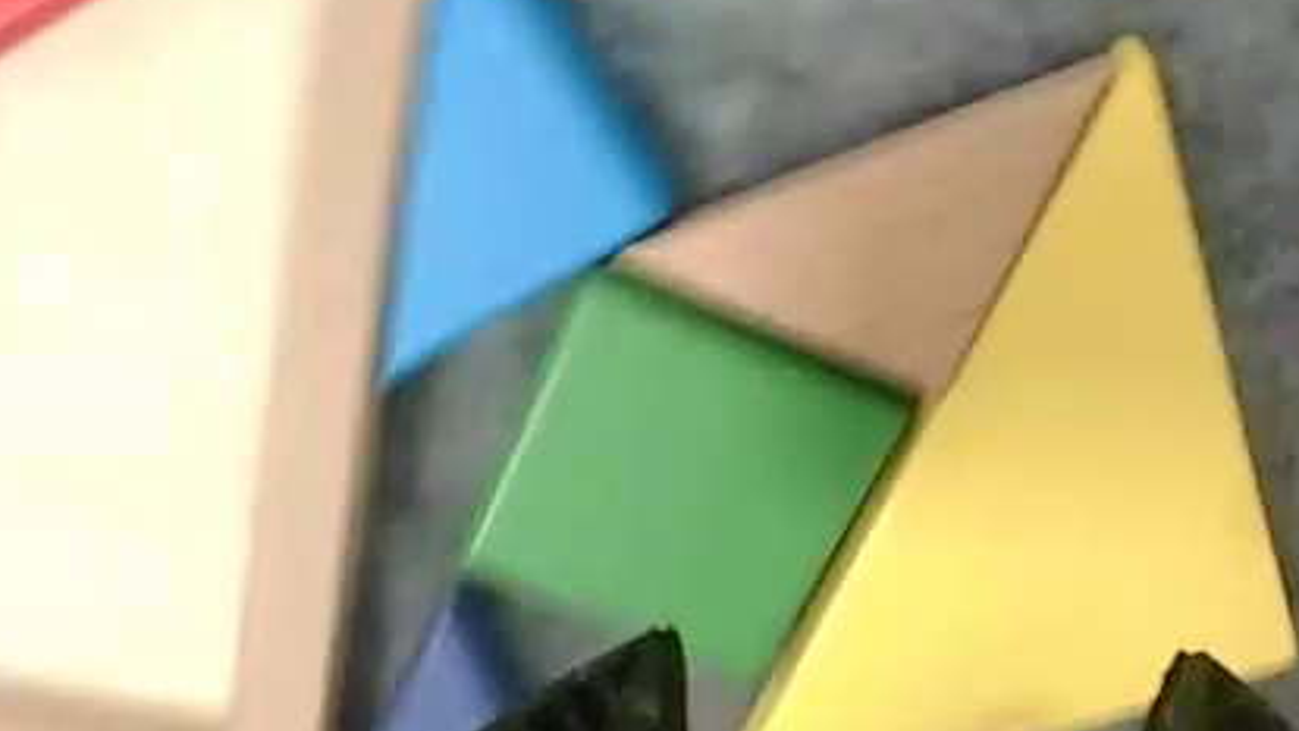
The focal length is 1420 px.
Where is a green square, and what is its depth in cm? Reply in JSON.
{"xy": [682, 475], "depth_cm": 14.4}
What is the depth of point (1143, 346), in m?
0.139
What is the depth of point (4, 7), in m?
0.125
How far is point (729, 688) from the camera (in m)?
0.163
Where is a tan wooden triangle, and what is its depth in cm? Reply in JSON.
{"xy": [880, 236], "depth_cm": 13.3}
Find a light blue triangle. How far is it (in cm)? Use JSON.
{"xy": [509, 139], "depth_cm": 13.0}
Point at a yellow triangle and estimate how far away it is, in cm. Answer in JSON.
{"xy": [1074, 487], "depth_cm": 14.5}
